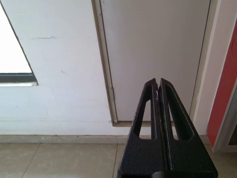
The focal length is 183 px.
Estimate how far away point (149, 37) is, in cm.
95.7
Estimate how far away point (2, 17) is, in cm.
97.4
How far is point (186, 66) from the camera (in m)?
1.06
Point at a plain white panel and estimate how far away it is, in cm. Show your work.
Location: (155, 45)
Opposite edges: (108, 54), (200, 54)
Size in pixels = 200 - 108 = 92 px
Physical size ≈ 51.2 cm
Distance = focal length × physical size / size in pixels = 183 × 51.2 / 92 = 101.8 cm
